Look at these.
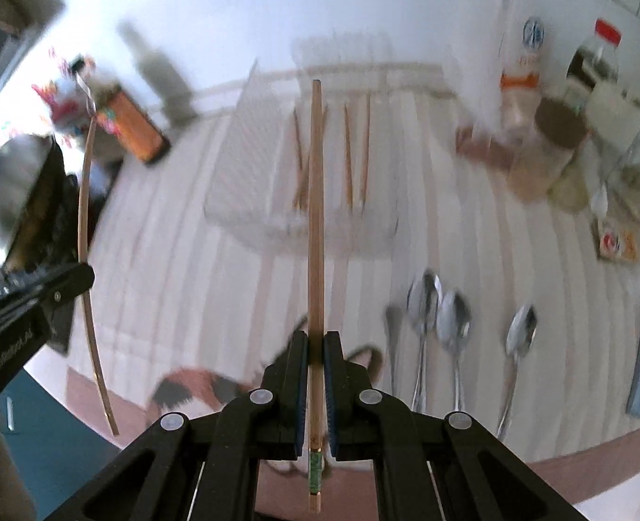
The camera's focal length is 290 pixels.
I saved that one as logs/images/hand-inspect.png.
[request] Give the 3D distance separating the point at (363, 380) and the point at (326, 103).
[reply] 392 mm
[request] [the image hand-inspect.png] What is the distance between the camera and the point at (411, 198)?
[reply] 306 mm
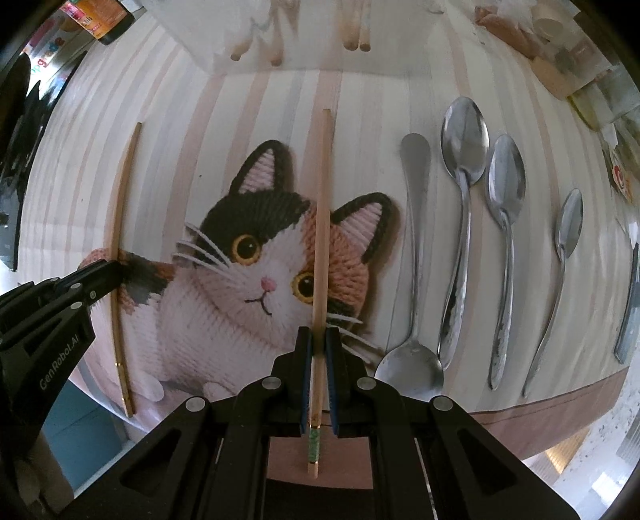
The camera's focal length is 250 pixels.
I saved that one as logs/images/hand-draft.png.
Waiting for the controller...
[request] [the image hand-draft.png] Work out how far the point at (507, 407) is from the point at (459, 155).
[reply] 182 mm
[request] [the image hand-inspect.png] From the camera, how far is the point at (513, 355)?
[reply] 230 mm
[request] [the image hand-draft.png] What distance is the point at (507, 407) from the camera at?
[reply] 124 mm
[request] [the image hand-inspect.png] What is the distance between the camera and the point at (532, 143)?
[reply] 215 mm
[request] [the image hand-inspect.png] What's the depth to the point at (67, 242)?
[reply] 388 mm
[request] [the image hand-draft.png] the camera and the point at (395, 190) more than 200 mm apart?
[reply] No
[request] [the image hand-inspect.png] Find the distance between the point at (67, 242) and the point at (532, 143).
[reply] 710 mm
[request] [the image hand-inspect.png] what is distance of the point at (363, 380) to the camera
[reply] 92 mm
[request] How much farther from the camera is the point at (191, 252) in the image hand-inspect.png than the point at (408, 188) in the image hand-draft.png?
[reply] 220 mm
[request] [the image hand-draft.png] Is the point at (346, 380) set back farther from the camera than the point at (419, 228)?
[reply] No
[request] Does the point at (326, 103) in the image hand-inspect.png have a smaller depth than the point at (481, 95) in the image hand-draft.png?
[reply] No
